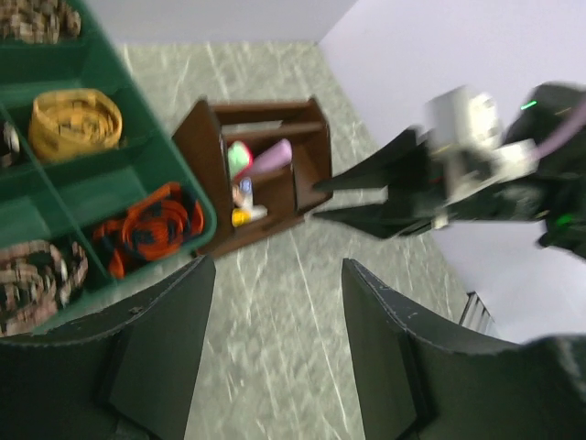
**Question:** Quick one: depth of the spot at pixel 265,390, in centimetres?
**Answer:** 42.4 cm

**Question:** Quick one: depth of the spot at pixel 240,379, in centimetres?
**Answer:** 40.9 cm

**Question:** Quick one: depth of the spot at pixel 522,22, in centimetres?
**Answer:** 61.9 cm

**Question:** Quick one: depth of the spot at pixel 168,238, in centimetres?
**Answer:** 37.5 cm

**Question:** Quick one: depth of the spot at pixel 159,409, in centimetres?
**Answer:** 9.2 cm

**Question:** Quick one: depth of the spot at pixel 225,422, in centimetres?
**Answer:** 38.1 cm

